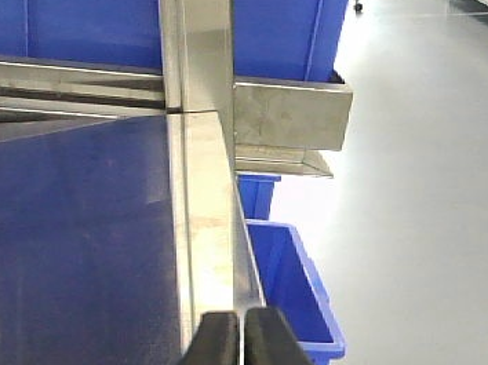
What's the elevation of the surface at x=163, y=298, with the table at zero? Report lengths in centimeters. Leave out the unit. 0.0
